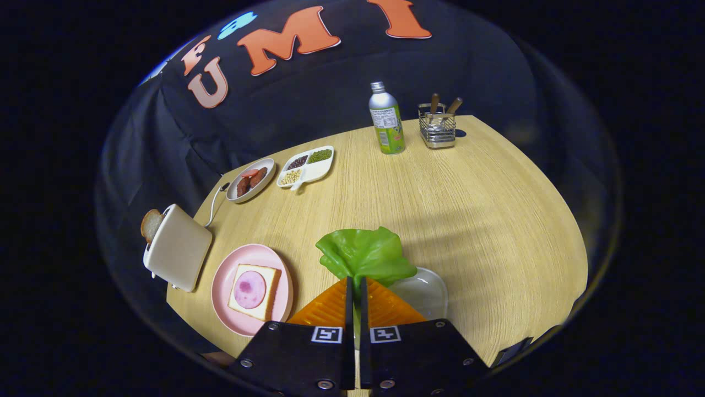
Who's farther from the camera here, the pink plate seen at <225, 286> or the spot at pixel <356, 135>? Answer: the spot at pixel <356, 135>
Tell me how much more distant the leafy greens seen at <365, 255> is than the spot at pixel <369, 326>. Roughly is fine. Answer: roughly 8 cm
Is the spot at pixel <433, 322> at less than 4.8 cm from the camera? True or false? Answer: false
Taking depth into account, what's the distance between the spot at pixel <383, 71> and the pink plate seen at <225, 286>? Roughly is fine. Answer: roughly 80 cm
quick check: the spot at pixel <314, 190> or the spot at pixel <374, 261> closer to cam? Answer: the spot at pixel <374, 261>
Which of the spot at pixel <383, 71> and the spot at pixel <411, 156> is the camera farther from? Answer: the spot at pixel <383, 71>
